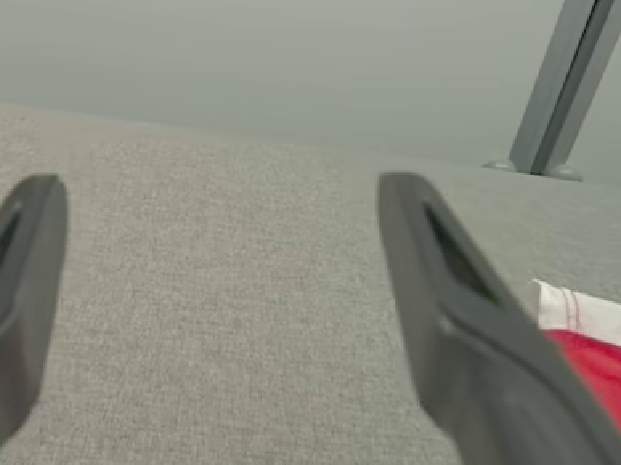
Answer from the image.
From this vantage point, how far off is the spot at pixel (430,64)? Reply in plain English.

Somewhere near 76.9 cm.

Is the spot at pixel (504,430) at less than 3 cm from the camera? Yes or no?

no

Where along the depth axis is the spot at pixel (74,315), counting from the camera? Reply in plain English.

Somewhere near 31.1 cm.

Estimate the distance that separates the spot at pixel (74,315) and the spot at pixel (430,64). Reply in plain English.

Roughly 54.1 cm in a straight line.

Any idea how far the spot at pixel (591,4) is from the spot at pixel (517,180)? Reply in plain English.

That's roughly 33.8 cm.

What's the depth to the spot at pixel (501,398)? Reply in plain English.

7.7 cm or so.

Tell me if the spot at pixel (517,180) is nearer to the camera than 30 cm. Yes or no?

no

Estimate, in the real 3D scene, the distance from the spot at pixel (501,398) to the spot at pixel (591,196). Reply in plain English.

I'd say 46.3 cm.

